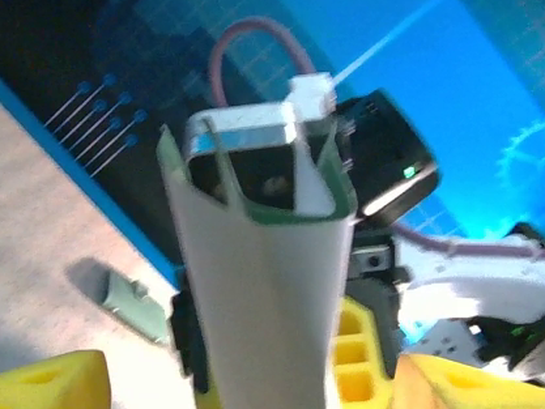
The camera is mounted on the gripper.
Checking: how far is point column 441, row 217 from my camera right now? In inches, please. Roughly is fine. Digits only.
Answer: 32
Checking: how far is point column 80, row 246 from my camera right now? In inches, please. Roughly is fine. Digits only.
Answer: 27
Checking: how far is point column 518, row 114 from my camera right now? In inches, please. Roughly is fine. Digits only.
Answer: 30
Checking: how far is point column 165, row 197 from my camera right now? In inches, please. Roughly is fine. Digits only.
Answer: 33
